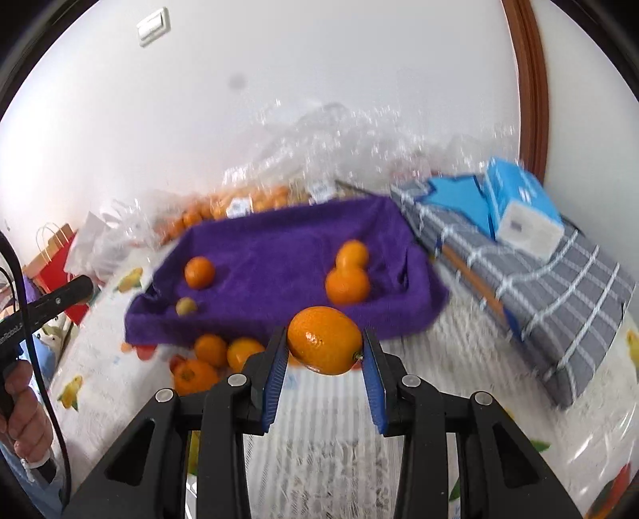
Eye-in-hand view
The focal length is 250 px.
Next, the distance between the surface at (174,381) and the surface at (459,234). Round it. 30 cm
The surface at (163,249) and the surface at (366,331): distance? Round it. 46 cm
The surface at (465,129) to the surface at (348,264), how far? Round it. 43 cm
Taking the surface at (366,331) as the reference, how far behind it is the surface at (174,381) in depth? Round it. 5 cm
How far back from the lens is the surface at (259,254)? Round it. 33 cm
